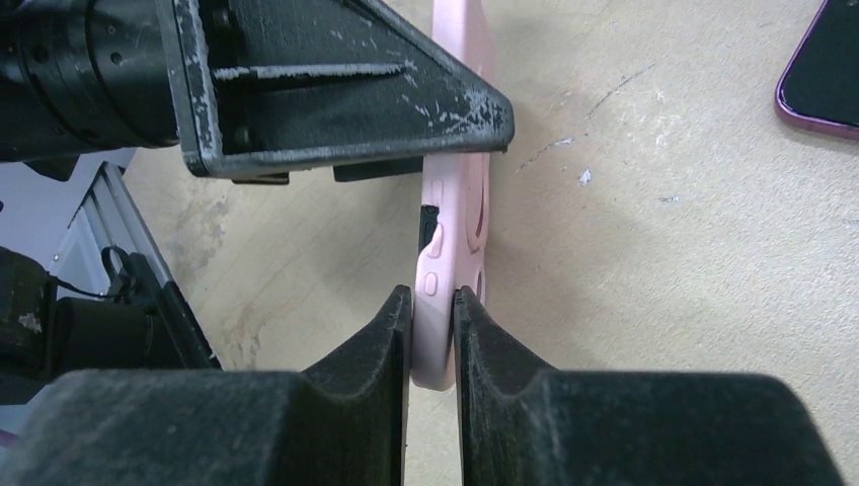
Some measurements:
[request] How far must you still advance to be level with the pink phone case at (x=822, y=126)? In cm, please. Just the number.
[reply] 4.3
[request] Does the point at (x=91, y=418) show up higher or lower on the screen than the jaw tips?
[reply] lower
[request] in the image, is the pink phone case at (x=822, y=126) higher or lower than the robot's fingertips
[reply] higher
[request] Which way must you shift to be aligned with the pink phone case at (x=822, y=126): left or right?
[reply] right
